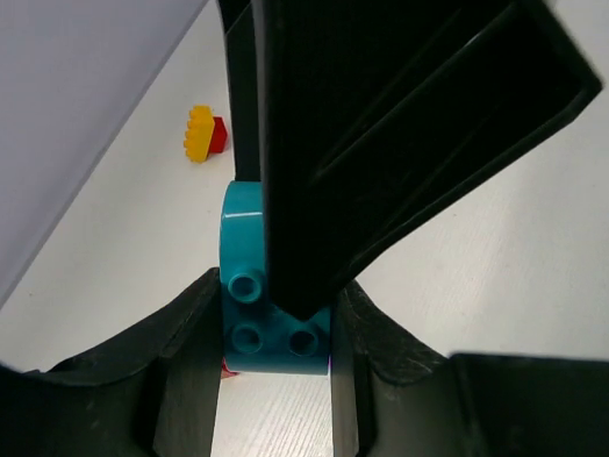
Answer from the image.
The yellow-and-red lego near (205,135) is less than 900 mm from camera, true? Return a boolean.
true

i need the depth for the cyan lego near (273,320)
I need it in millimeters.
I'd estimate 124 mm.

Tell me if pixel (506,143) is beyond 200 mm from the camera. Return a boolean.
false

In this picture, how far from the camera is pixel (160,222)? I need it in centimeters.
I'd estimate 54.1 cm.

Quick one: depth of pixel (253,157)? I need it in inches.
About 7.0 in.

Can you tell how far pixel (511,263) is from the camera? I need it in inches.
I'd estimate 15.7 in.

